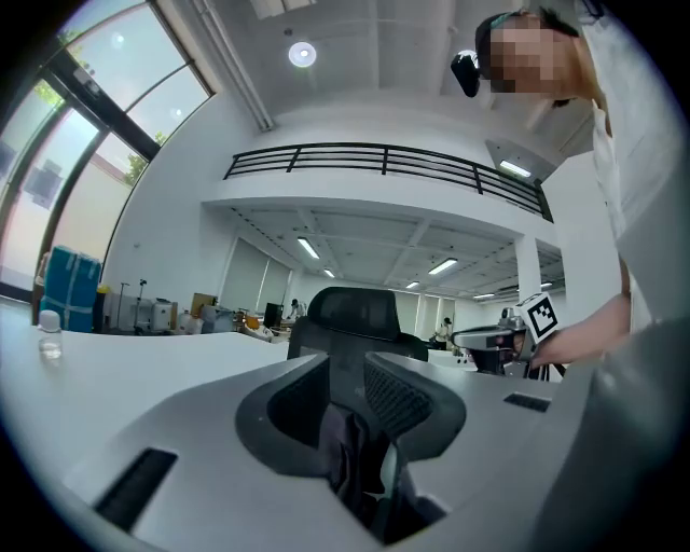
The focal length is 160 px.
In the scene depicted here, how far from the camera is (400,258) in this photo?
3.806 metres

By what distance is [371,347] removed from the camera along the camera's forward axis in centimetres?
49.9

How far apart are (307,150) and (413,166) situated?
5.840 ft

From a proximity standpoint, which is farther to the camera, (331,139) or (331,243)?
(331,243)

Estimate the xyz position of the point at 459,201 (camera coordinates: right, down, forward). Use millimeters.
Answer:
(1422, -922, 1687)

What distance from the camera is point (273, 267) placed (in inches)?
196.41

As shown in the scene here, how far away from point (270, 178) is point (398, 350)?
8.654 feet

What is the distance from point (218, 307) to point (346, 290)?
333.2 centimetres

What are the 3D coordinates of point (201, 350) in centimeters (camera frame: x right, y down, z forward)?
(-61.4, 32.4, 51.8)

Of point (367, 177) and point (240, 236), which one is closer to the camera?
point (367, 177)

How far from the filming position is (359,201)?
1825mm

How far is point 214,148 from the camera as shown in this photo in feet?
6.747

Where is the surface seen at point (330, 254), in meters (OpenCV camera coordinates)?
(-0.432, -0.559, 4.546)

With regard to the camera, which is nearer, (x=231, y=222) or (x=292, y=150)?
(x=292, y=150)

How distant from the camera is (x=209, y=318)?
2.423m

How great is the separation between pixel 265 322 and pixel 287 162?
156.15 inches

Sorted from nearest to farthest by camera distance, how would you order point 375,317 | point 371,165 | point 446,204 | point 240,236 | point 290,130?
1. point 375,317
2. point 446,204
3. point 371,165
4. point 290,130
5. point 240,236

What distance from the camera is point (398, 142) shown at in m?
2.234

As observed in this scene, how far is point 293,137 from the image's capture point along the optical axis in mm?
2594

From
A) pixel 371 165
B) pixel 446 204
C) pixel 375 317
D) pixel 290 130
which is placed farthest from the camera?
pixel 290 130

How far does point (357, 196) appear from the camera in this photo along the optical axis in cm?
181.6

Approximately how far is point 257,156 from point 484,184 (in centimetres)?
404.0

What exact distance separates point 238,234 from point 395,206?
11.081 feet
